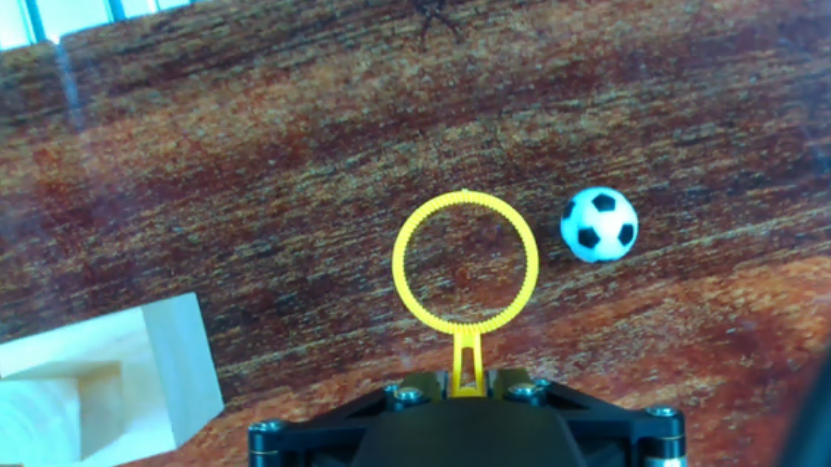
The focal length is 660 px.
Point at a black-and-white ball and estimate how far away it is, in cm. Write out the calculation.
Pixel: (598, 225)
Opposite edges: (570, 249), (629, 201)
Size in pixels = sqrt((629 - 570)^2 + (249 - 201)^2) = 76 px
Actual size: about 3.4 cm
Distance from the camera = focal length * actual size / size in pixels = 660 * 3.4 / 76 = 29.5 cm
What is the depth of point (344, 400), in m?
0.323
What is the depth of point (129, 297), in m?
0.320
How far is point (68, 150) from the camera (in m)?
0.320
